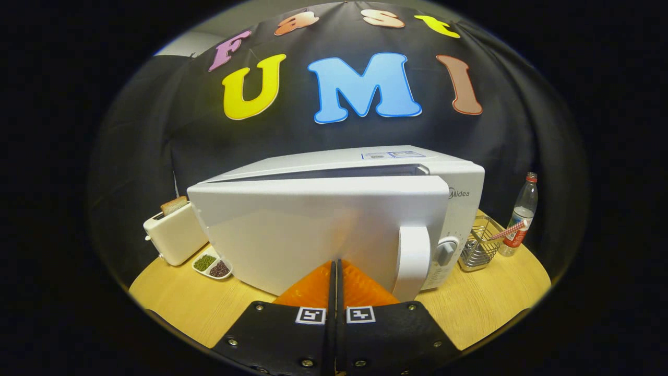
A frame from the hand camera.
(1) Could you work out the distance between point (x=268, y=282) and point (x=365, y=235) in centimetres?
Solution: 19.4 centimeters
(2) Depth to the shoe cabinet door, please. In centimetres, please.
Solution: shoe cabinet door not visible
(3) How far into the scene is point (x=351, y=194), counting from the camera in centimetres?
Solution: 11.2 centimeters
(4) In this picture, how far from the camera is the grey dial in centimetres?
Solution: 16.3 centimeters
